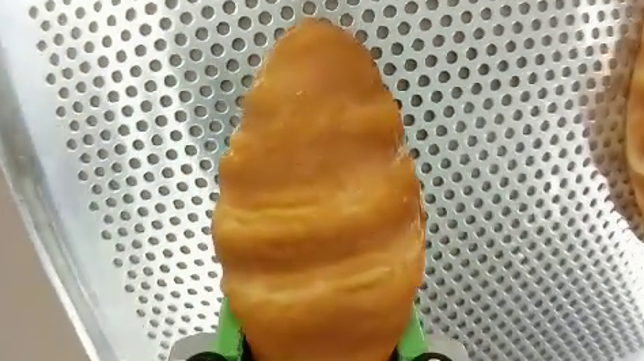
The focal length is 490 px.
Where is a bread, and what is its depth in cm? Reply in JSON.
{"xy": [321, 231], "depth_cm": 10.5}
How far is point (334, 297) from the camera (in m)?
0.10
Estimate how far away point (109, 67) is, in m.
0.17
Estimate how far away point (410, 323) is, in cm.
11.8
